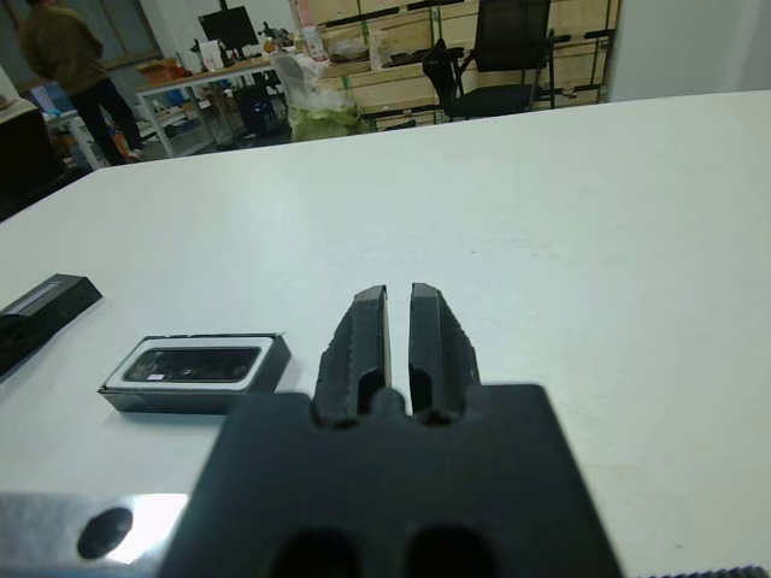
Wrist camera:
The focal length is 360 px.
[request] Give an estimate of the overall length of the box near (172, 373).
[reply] 10.8 cm
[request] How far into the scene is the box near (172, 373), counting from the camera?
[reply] 21.9 cm
